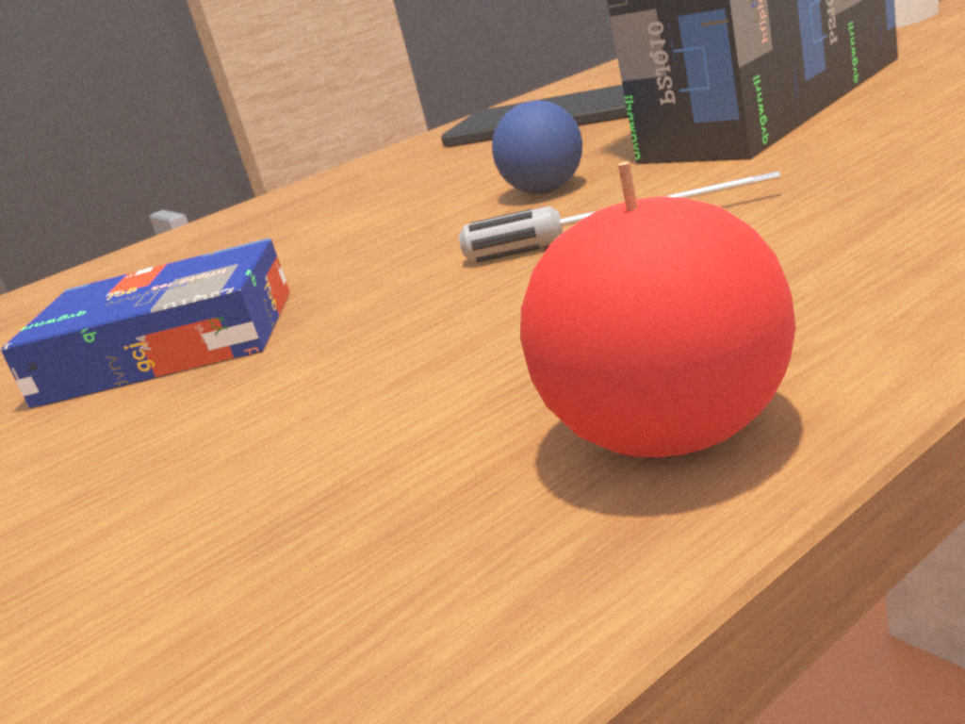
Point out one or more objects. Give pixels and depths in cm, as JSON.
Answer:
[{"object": "ball", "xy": [537, 147], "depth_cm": 42.6}, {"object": "box", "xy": [150, 324], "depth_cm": 34.1}]

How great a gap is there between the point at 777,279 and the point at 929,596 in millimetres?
1156

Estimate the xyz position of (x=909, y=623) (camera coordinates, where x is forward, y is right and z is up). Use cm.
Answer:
(123.9, 55.9, -34.2)

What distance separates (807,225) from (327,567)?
210 millimetres

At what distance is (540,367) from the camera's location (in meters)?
0.203

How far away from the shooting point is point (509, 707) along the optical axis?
0.159 metres

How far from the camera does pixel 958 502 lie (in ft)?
0.696

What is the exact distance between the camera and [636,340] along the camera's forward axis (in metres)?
0.186

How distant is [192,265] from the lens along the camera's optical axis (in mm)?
385

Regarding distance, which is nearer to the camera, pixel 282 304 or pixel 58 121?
pixel 282 304

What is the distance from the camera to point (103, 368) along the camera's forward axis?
0.348 meters

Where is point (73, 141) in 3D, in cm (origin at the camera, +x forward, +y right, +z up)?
(348.8, -150.4, 81.0)

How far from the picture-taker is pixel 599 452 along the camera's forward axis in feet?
0.741

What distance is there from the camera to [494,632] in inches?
6.98

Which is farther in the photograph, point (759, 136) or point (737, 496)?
point (759, 136)

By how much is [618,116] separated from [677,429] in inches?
15.84

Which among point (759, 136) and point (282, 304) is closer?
point (282, 304)

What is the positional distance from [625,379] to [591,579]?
0.040 m
